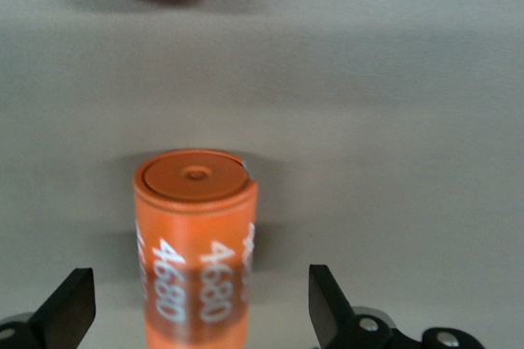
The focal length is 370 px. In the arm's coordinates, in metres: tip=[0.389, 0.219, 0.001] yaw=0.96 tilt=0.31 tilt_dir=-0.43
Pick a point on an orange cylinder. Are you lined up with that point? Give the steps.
Orange cylinder: at (196, 245)
Where the gripper would land: (203, 274)
Gap right in the picture ~ 0.000 m
Gap up in the picture ~ 0.042 m
Picture right, in the arm's axes = (cos(yaw), sin(yaw)) = (cos(0.96), sin(0.96)) = (0.574, 0.819)
Picture up, in the arm's axes = (-sin(yaw), cos(yaw)) = (-0.819, 0.574)
Move = gap right * picture right + gap up * picture up = 0.000 * (0.574, 0.819) + 0.042 * (-0.819, 0.574) = (-0.034, 0.024) m
Goal = tip + move = (0.389, 0.219) + (-0.034, 0.024) = (0.355, 0.243) m
Distance to move = sqrt((-0.034)**2 + 0.024**2) = 0.042 m
Lined up (within 0.02 m)? 0.042 >= 0.02, so no
